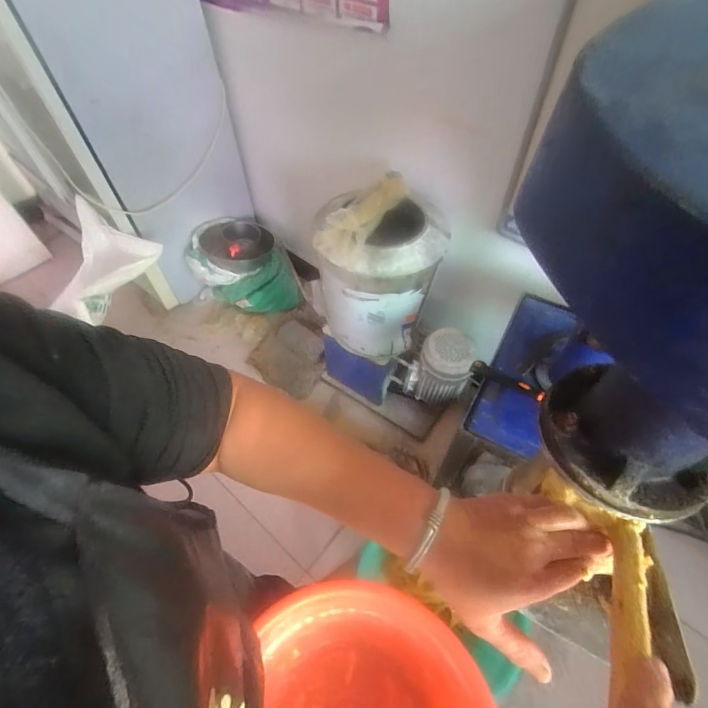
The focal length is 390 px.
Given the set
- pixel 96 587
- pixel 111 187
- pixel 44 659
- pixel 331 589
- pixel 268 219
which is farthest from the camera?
pixel 268 219

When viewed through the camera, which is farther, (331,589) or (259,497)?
(259,497)

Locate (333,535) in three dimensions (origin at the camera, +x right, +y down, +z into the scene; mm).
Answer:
(-69, 613, 1321)

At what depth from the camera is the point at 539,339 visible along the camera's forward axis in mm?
869

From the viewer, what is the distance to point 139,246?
1.536 meters

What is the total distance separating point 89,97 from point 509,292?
1483 millimetres

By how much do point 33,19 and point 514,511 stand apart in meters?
1.681

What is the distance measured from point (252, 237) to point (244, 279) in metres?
0.319

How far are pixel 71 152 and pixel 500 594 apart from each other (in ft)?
6.134

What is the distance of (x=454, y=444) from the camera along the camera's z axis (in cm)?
77.2

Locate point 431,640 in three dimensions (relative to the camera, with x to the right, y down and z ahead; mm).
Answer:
(129, 473, 647)

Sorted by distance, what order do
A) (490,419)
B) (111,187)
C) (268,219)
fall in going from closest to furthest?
1. (490,419)
2. (111,187)
3. (268,219)

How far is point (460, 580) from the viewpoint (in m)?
0.290

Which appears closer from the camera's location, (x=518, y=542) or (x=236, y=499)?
(x=518, y=542)

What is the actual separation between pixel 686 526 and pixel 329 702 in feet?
4.626

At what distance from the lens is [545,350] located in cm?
83.3

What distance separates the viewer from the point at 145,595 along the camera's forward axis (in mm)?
204

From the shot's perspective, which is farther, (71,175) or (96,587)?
(71,175)

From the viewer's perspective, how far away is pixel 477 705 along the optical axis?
23.52 inches

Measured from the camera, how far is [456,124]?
4.134 feet

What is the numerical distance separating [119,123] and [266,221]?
752 mm

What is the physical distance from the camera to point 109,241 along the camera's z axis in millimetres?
1861

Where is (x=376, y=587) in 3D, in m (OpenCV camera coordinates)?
(0.038, 0.392, 0.657)
